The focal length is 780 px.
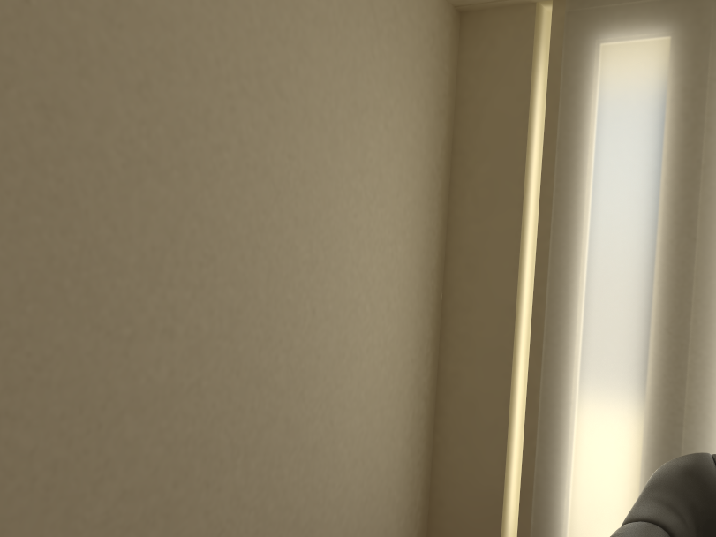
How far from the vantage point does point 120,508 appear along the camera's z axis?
6.59ft

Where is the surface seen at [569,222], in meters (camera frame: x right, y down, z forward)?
(0.86, -0.19, 3.20)

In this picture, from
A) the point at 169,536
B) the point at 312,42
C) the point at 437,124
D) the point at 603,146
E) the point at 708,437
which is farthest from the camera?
the point at 437,124

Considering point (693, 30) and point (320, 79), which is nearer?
point (320, 79)

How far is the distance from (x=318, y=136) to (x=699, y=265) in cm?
150

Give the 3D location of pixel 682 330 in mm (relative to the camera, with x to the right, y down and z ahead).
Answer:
(1217, 234, 2956)

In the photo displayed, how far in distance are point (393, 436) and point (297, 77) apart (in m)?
1.51

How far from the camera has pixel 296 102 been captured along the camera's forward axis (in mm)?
2543

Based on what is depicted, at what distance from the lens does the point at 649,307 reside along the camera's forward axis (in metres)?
3.02

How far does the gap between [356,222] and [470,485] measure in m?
1.33

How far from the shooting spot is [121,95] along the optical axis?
6.38 ft

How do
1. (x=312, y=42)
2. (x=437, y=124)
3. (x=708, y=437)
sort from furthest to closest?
1. (x=437, y=124)
2. (x=708, y=437)
3. (x=312, y=42)

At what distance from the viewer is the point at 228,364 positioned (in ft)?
7.65

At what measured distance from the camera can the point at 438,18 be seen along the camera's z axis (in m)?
3.34

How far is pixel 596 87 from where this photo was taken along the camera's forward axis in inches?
124

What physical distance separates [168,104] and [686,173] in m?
1.95

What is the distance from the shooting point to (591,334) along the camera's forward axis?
314 cm

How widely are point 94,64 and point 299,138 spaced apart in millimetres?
826

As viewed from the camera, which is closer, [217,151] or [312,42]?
[217,151]

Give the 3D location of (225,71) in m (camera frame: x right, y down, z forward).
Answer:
(-0.38, -0.57, 2.26)

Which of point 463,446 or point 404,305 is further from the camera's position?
point 463,446

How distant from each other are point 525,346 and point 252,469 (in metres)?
1.49

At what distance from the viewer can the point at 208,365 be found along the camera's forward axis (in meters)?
2.26
